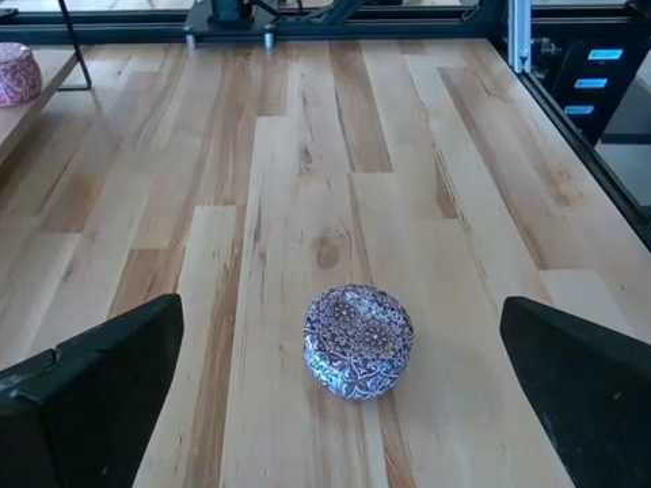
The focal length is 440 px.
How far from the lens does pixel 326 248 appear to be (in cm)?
34.5

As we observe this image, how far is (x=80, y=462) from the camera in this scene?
0.066 m

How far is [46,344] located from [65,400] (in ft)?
0.856

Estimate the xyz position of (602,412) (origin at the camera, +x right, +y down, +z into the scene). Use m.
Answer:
(0.048, 0.030, 0.078)

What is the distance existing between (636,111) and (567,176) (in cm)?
265.8

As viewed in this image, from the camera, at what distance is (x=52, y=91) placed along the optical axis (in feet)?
1.414

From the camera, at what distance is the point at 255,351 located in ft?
0.914

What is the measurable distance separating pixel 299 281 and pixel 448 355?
11.4cm

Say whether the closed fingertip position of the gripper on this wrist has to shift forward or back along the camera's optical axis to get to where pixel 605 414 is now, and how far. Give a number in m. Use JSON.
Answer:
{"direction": "back", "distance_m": 0.032}

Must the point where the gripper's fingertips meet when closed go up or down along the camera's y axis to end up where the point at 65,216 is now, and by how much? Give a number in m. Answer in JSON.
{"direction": "up", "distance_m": 0.044}

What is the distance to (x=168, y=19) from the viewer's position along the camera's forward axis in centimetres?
65.6

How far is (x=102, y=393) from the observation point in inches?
2.79

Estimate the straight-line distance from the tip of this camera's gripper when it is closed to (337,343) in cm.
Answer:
13.5

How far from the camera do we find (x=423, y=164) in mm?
428

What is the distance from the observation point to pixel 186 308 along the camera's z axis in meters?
0.300

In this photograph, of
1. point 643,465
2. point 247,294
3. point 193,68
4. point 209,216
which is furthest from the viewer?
point 193,68

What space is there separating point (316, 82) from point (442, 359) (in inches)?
15.52

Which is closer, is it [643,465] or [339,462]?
[643,465]

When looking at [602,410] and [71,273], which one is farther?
[71,273]

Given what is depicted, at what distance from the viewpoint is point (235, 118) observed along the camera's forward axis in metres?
0.479

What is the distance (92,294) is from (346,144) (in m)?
0.274

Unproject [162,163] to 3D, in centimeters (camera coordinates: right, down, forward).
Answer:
(-15.8, -7.8, 41.7)

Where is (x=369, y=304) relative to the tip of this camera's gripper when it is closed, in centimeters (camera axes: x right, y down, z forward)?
(2.1, 1.5, 14.9)

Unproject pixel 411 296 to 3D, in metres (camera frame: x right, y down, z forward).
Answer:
(0.061, 0.037, 0.315)

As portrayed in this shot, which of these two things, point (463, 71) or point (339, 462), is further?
point (463, 71)

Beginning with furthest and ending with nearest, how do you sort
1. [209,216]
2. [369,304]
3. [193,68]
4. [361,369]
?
[193,68], [209,216], [369,304], [361,369]

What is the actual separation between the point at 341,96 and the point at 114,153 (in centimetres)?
26.1
